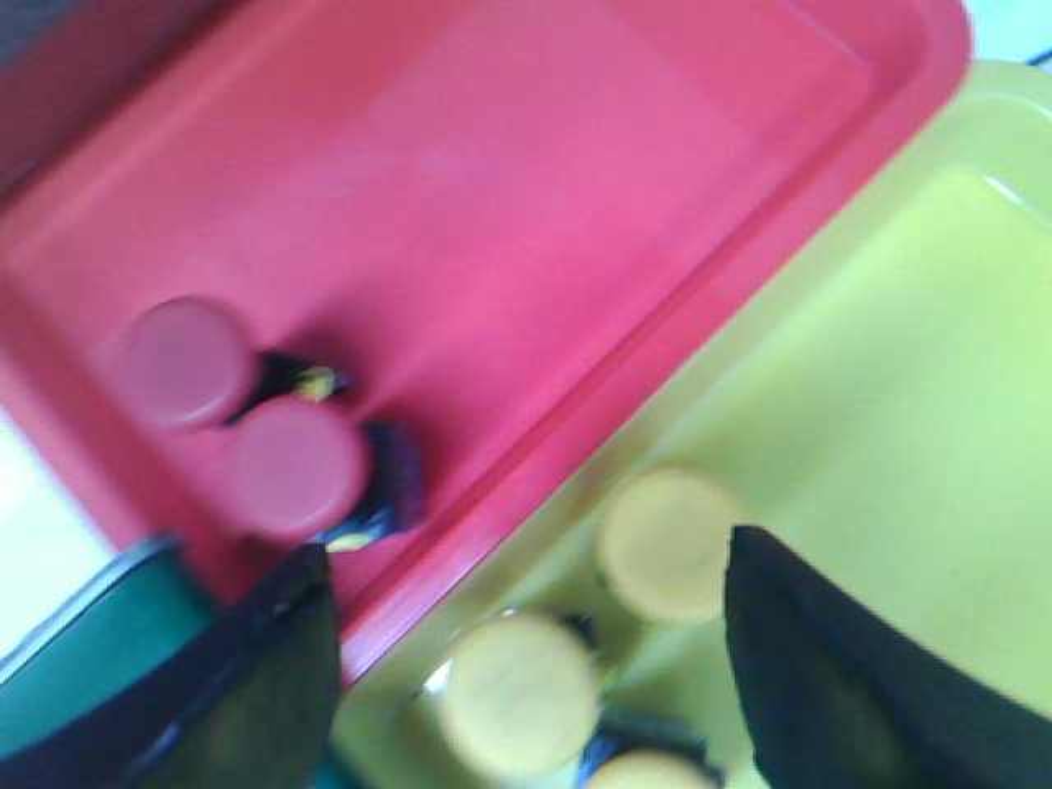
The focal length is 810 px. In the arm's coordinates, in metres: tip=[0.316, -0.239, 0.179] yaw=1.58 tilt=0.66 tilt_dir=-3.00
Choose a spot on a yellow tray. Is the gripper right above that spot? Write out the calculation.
Yellow tray: pixel (872, 403)
Going straight down, the gripper lands at: (590, 608)
Error right in the picture: about 0.097 m
Error up in the picture: about 0.065 m
Picture right, in the arm's axes = (cos(yaw), sin(yaw)) = (cos(1.58), sin(1.58)) = (-0.009, 1.000)
Picture up, in the arm's axes = (-sin(yaw), cos(yaw)) = (-1.000, -0.009)
Move = error right * picture right + error up * picture up = 0.097 * (-0.009, 1.000) + 0.065 * (-1.000, -0.009) = (-0.066, 0.096) m
Goal = tip + move = (0.316, -0.239) + (-0.066, 0.096) = (0.250, -0.143) m
Length of the move = sqrt((-0.066)^2 + 0.096^2) = 0.116 m
Lined up (within 0.02 m)? 0.116 >= 0.02, so no
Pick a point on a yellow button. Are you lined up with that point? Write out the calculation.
Yellow button: pixel (663, 551)
Going straight down, the gripper lands at: (590, 608)
Error right in the picture: about 0.021 m
Error up in the picture: about 0.013 m
Picture right, in the arm's axes = (cos(yaw), sin(yaw)) = (cos(1.58), sin(1.58)) = (-0.009, 1.000)
Picture up, in the arm's axes = (-sin(yaw), cos(yaw)) = (-1.000, -0.009)
Move = error right * picture right + error up * picture up = 0.021 * (-0.009, 1.000) + 0.013 * (-1.000, -0.009) = (-0.013, 0.021) m
Goal = tip + move = (0.316, -0.239) + (-0.013, 0.021) = (0.303, -0.218) m
Length of the move = sqrt((-0.013)^2 + 0.021^2) = 0.025 m
Lined up (within 0.02 m)? 0.025 >= 0.02, so no
